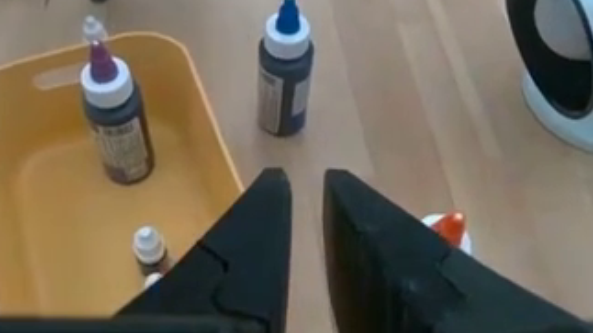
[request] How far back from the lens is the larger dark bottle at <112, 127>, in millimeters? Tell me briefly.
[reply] It's 342 mm away.
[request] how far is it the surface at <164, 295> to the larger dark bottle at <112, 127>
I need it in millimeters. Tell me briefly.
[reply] That's roughly 296 mm.
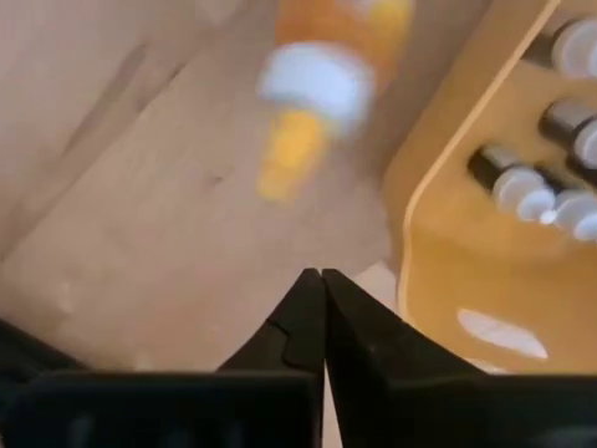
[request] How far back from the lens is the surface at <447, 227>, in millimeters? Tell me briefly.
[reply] It's 208 mm away.
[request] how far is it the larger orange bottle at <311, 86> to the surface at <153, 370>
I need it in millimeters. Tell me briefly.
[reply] That's roughly 230 mm.
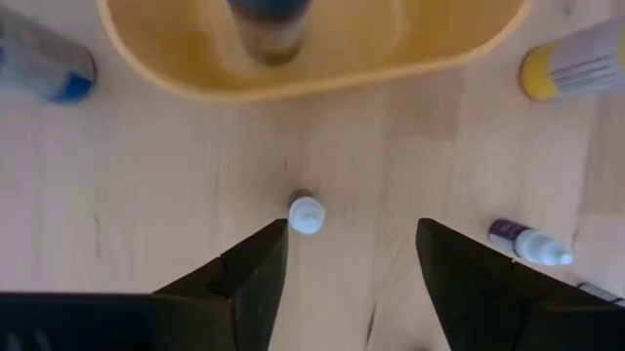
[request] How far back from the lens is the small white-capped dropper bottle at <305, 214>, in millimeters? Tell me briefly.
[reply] It's 147 mm away.
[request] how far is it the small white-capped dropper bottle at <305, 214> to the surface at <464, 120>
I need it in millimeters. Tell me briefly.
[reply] That's roughly 120 mm.
